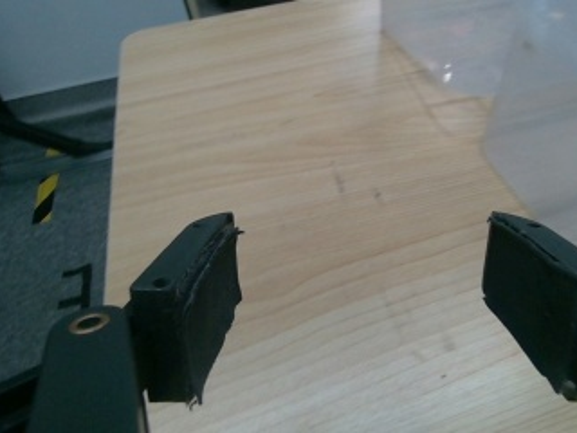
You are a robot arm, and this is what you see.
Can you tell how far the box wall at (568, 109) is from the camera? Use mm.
176 mm

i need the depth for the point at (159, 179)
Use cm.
28.0 cm

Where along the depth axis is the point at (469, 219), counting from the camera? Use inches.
8.9 in

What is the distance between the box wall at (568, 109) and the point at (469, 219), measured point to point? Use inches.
3.1 in

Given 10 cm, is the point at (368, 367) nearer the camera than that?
No

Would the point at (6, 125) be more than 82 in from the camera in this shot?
No

